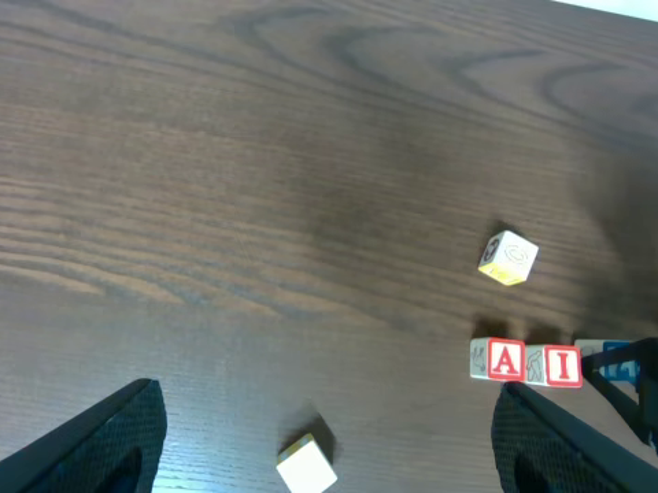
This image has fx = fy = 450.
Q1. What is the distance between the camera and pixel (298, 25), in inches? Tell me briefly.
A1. Roughly 16.1 inches from the viewpoint.

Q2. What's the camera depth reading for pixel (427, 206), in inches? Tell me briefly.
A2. 15.0 inches from the camera.

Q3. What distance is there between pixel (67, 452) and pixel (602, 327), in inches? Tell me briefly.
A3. Somewhere around 16.4 inches.

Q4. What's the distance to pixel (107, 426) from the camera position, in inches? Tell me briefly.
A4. Close to 2.9 inches.

